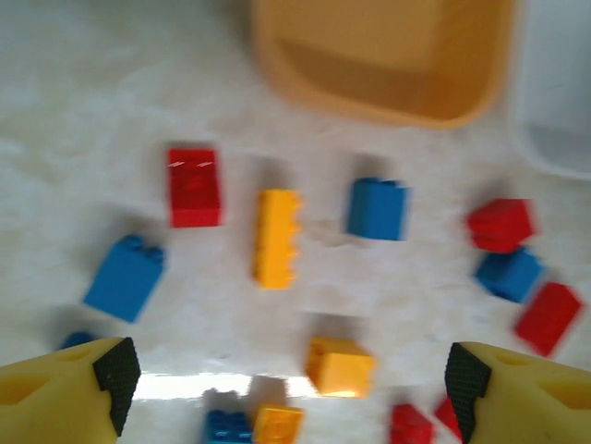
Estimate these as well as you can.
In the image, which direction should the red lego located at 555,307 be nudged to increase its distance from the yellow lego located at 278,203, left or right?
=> right
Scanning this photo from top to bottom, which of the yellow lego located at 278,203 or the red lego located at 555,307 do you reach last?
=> the red lego
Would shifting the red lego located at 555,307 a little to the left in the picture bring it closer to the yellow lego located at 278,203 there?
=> yes
